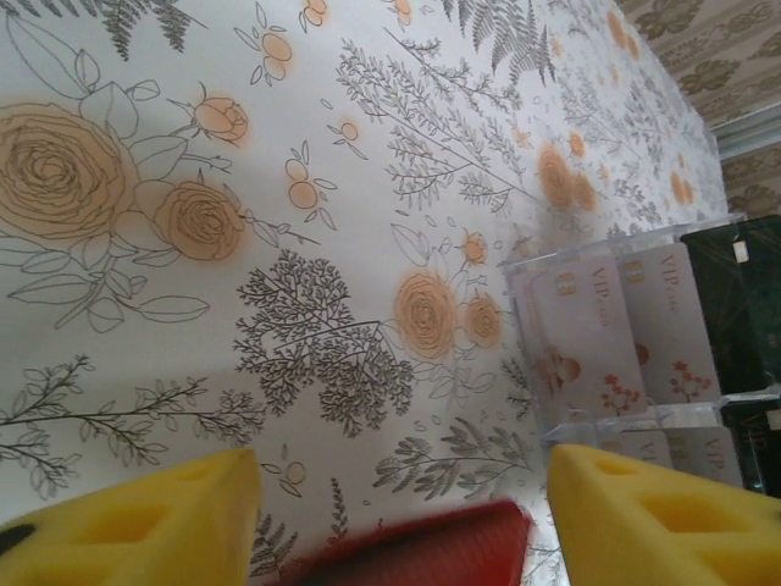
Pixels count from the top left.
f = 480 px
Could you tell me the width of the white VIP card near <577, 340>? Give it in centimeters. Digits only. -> 5.4
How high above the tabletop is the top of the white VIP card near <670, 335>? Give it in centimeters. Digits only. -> 7.4
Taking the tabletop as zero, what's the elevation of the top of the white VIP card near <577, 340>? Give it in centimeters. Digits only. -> 4.7
